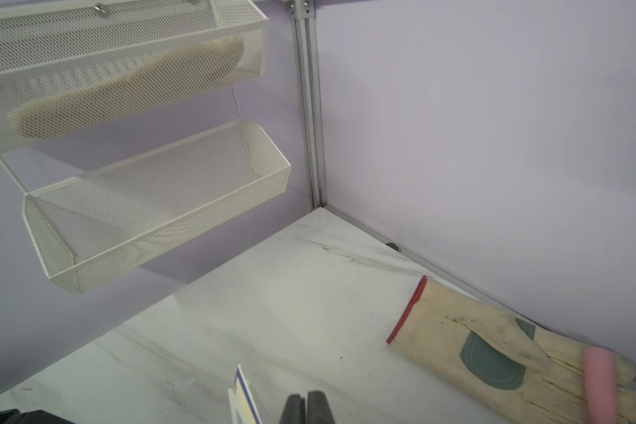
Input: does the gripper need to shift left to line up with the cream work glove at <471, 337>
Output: no
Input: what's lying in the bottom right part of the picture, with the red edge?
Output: it's a cream work glove with a green patch on it.
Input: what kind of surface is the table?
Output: it's a white surface with a grey marble-like pattern.
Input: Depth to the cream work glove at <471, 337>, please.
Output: 384 mm
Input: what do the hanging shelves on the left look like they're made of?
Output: white metal mesh
